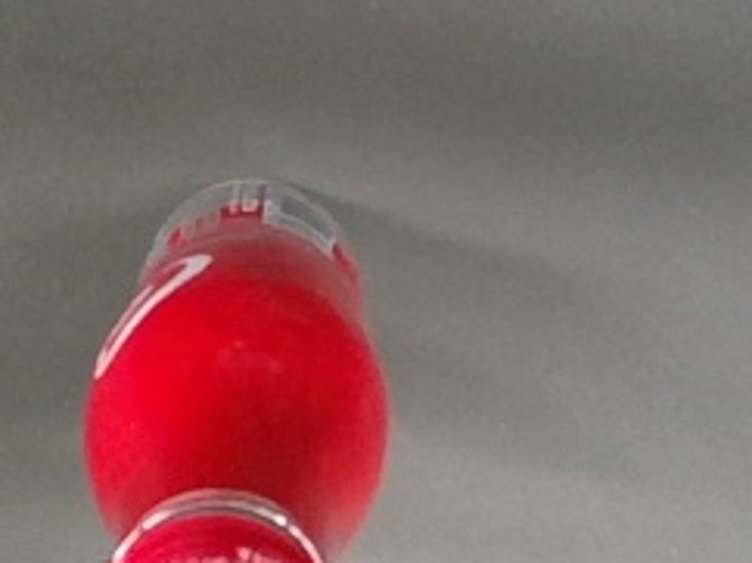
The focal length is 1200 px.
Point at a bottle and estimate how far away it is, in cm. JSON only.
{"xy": [237, 396], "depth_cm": 17.5}
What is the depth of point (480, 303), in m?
0.307
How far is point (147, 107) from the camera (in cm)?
29.4
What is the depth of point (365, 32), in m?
0.293
